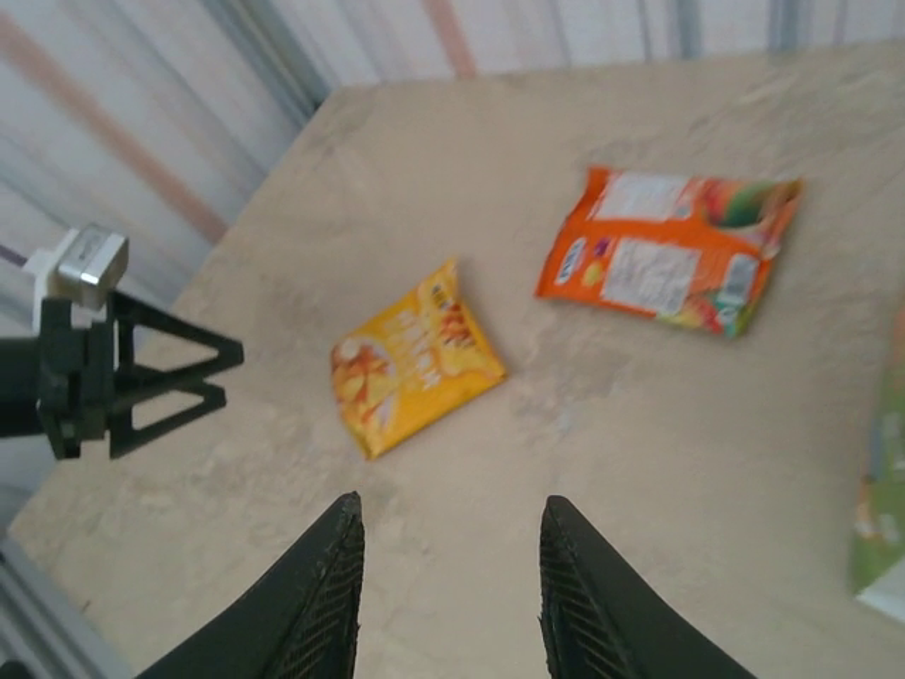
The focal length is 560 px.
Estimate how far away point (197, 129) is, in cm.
74.9
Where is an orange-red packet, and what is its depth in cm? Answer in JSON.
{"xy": [670, 248], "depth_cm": 40.5}
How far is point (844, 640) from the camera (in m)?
0.27
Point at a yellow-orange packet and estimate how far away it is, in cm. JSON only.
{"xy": [419, 360], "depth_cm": 45.9}
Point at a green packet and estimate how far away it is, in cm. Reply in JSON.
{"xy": [878, 550], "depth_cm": 23.7}
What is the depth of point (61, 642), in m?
0.49
